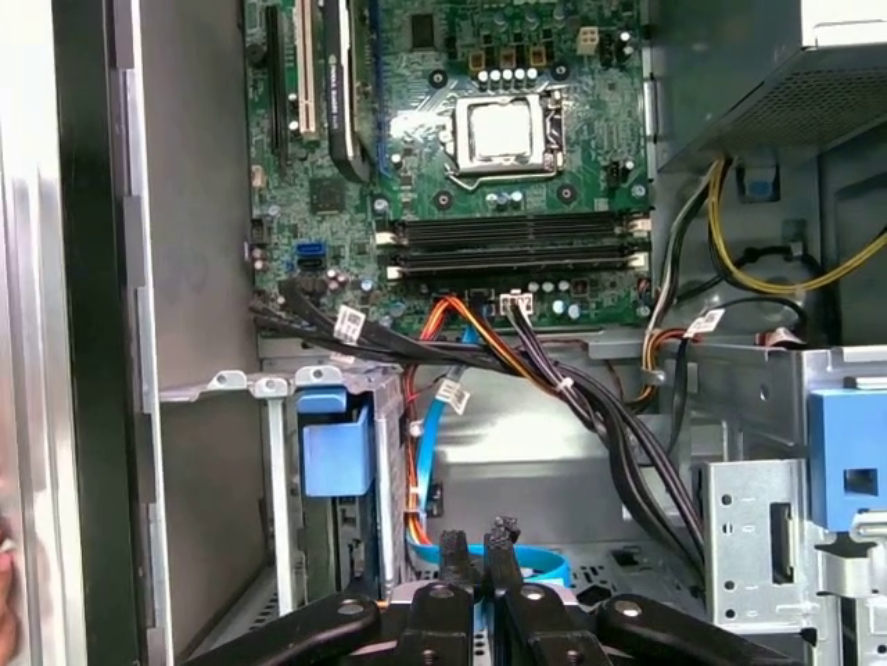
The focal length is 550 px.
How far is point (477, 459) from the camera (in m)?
0.354
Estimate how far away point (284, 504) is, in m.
0.203
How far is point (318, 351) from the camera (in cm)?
35.2
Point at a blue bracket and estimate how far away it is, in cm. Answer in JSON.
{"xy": [848, 416], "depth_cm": 17.8}
